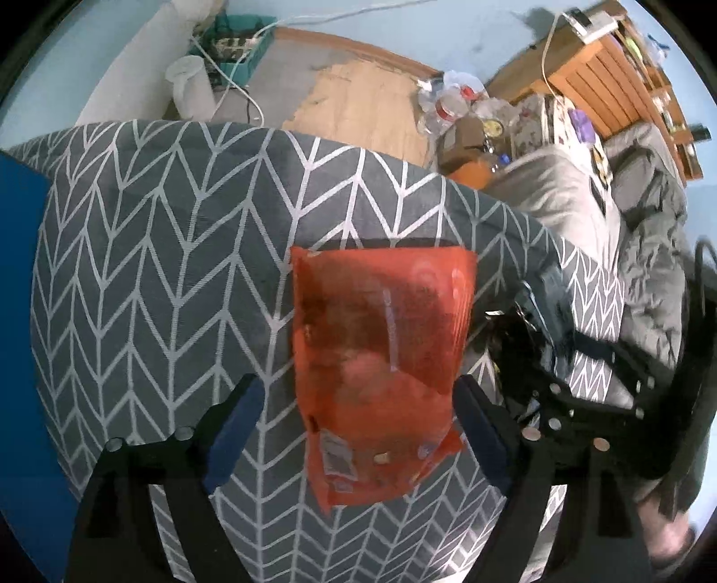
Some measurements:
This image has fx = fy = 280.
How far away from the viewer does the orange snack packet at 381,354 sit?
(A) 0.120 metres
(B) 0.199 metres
(A)
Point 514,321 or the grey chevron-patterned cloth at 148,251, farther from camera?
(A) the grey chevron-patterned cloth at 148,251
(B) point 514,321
(B)
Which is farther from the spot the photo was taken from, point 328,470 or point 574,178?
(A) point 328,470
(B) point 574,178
(B)
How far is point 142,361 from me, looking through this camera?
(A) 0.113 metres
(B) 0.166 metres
(A)
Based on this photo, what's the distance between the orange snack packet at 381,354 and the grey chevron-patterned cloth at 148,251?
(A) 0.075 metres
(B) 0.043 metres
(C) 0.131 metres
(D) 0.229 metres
(C)
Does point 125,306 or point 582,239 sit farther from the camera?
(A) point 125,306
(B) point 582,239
(B)
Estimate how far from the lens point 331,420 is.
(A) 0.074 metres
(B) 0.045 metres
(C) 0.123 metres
(C)
